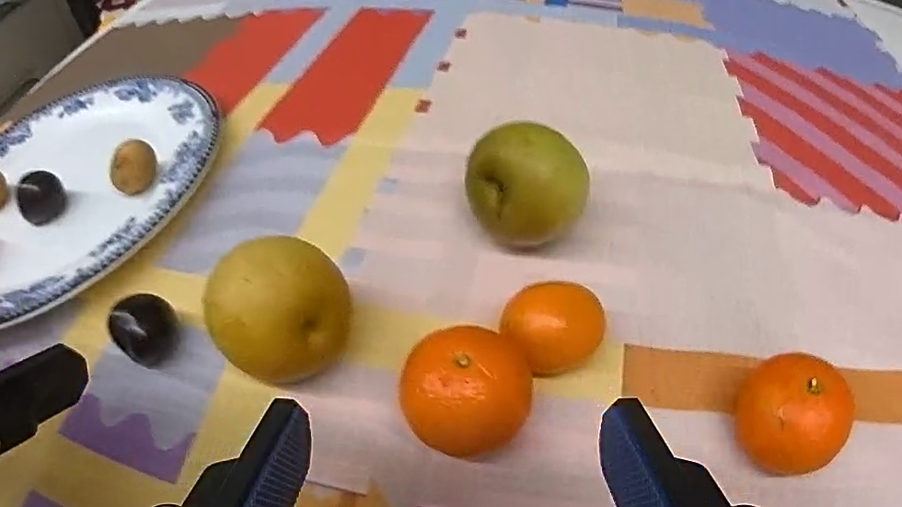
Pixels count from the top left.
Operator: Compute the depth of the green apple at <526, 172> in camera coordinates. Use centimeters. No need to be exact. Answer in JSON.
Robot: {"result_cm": 20}
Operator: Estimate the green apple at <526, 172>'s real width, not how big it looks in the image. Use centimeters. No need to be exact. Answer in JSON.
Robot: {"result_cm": 5}
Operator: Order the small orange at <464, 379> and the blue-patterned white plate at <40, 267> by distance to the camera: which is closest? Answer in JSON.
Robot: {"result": "small orange"}
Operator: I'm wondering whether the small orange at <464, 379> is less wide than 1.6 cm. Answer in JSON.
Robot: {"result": false}
